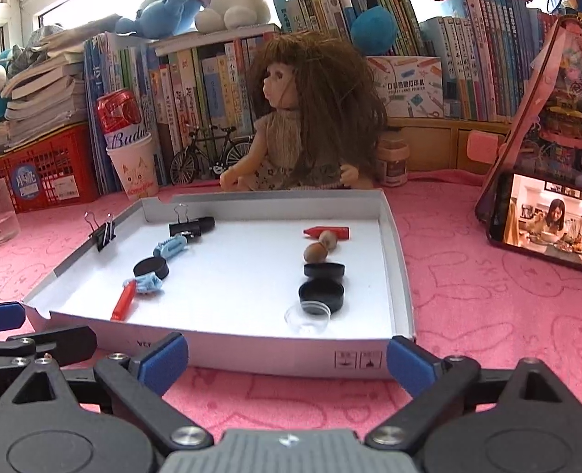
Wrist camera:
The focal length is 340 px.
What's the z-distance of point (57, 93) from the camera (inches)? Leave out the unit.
18.5
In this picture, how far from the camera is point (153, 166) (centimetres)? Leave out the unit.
52.1
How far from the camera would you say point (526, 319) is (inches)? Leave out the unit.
8.3
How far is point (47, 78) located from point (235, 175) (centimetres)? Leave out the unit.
42.1
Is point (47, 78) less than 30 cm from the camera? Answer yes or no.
No.
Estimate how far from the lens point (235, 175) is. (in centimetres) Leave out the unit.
43.3
